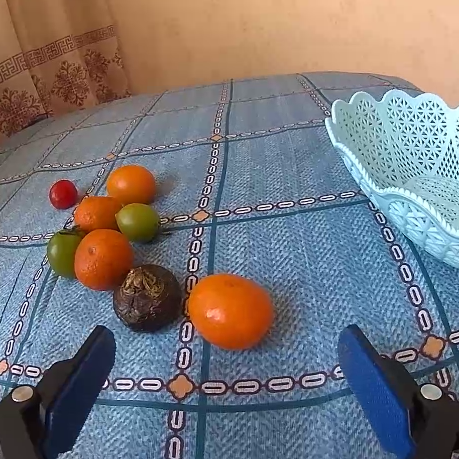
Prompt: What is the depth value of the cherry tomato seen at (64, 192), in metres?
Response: I'd say 0.265 m.

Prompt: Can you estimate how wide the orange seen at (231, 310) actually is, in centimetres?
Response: Roughly 4.1 cm.

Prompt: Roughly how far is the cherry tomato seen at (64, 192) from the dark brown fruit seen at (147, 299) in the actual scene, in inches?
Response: 6.9 in or so.

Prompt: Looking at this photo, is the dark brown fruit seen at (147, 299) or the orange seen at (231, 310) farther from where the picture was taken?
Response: The dark brown fruit is the farther one.

